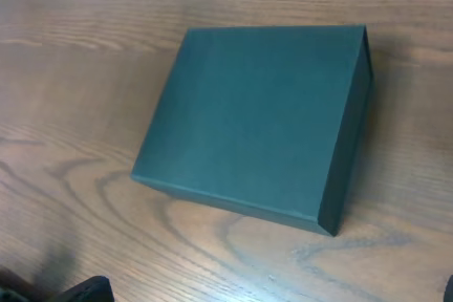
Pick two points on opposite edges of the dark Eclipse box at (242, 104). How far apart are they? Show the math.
True size ≈ 21.0 cm
Edges: (165, 85), (359, 133)
Apparent size = sqrt((359 - 165)^2 + (133 - 85)^2) = 200 px
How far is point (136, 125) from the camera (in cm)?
48.3
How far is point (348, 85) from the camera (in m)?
0.287
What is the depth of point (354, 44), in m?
0.298
